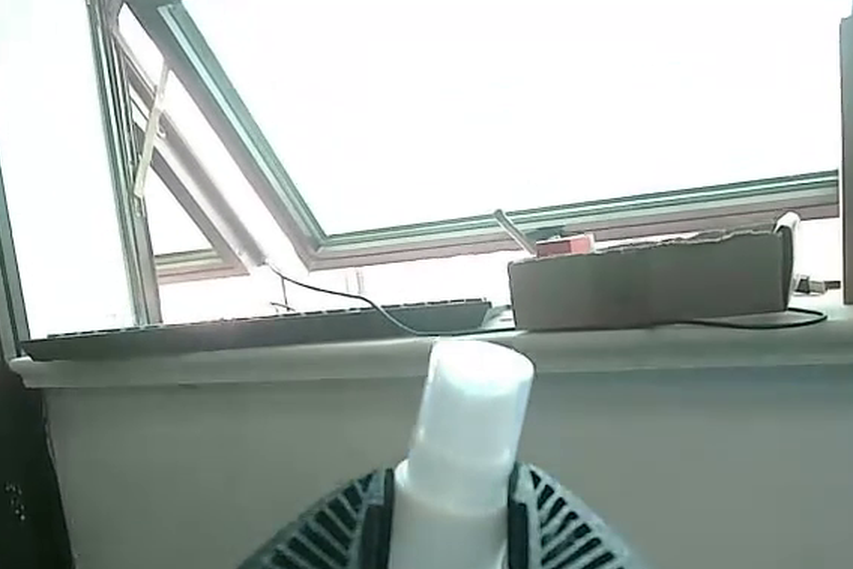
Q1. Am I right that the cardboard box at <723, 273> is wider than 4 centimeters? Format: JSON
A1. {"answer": true}

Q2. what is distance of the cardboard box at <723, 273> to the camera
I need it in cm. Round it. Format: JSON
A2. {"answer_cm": 40}

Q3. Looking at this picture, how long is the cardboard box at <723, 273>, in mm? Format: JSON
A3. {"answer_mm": 172}

